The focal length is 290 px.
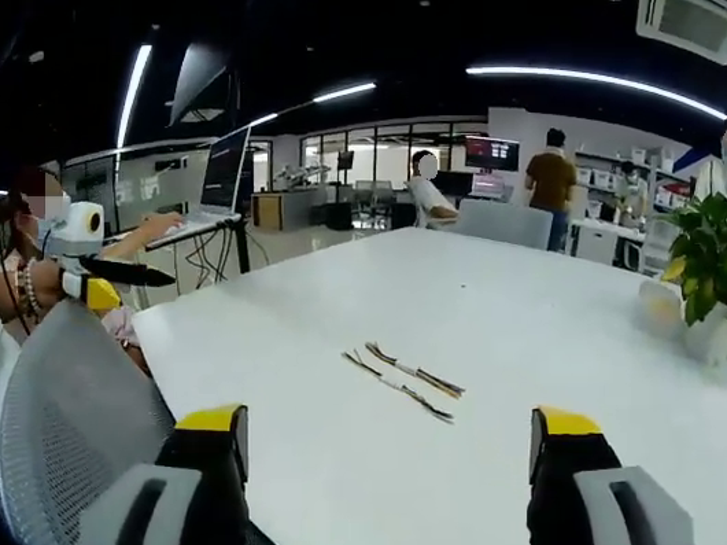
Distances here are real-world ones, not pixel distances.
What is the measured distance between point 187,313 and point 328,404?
0.384 meters

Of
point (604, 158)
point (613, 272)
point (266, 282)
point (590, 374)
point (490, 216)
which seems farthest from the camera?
point (604, 158)

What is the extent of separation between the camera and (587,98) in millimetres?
3194

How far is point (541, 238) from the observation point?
1008 mm

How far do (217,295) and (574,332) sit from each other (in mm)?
726

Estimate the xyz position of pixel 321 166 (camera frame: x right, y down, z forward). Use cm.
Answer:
(-85.0, -210.8, 549.5)

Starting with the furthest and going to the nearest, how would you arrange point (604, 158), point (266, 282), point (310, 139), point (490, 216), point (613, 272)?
point (310, 139)
point (604, 158)
point (490, 216)
point (613, 272)
point (266, 282)

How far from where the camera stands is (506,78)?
140.91 inches

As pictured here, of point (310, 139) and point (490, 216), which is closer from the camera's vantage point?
point (490, 216)

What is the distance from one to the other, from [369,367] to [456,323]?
0.185 m

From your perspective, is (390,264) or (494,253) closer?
(390,264)

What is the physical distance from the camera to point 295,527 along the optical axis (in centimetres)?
15.5

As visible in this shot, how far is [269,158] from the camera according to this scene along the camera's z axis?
579.5cm

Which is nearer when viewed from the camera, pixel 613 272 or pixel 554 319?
pixel 554 319

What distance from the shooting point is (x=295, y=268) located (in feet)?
2.513

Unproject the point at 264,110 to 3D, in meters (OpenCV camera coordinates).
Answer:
(-2.049, -3.280, 4.981)

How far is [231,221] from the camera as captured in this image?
0.676 m

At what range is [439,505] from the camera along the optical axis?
0.565 feet

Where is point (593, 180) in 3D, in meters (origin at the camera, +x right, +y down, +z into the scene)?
(3.881, -1.647, 3.633)

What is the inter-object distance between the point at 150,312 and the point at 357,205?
207.03 inches

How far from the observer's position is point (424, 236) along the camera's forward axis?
1.145 metres

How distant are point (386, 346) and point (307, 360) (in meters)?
0.114

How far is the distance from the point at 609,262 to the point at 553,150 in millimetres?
1219
